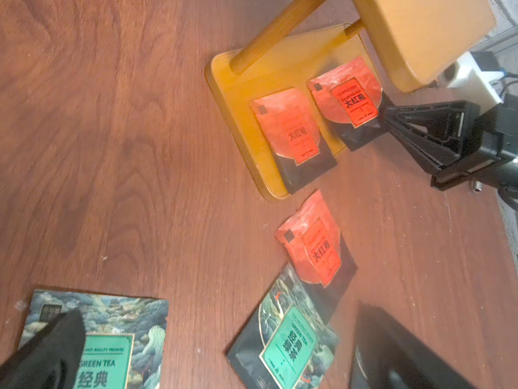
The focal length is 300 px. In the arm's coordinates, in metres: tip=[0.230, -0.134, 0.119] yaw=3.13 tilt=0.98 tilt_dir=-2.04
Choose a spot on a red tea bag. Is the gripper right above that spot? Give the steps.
Red tea bag: pixel (301, 150)
Spot straight below the gripper: (124, 297)
Gap right in the picture ≈ 0.154 m
Gap up in the picture ≈ 0.118 m
Picture right, in the arm's axes = (cos(yaw), sin(yaw)) = (cos(3.13), sin(3.13)) = (-1.000, 0.012)
Picture up, in the arm's axes = (-sin(yaw), cos(yaw)) = (-0.012, -1.000)
Move = gap right · picture right + gap up · picture up = 0.154 · (-1.000, 0.012) + 0.118 · (-0.012, -1.000) = (-0.155, -0.116) m
New position = tip + move = (0.230, -0.134) + (-0.155, -0.116) = (0.075, -0.250) m
Length of the move = √((-0.155)² + (-0.116)²) = 0.194 m
Lined up (within 0.02 m)? 0.194 ≥ 0.02, so no
